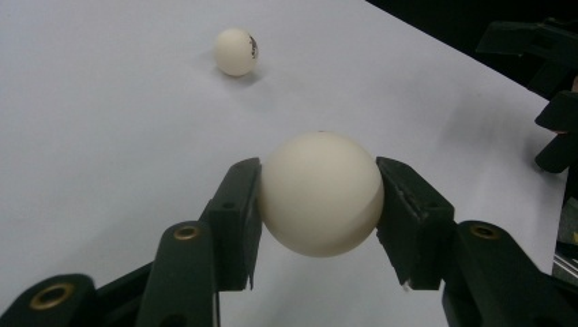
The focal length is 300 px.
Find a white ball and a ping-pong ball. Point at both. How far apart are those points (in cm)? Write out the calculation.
White ball: at (235, 44), depth ≈ 24.6 cm
Ping-pong ball: at (319, 200), depth ≈ 7.1 cm
Offset across the image ≈ 12.0 cm
Depth offset = 24.6 − 7.1 = 17.5 cm
Straight-line distance = √(offset across the image² + depth offset²) = √(12.0² + 17.5²) = 21.2 cm
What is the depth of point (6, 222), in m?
0.157
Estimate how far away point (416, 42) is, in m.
0.408
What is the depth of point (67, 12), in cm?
27.2
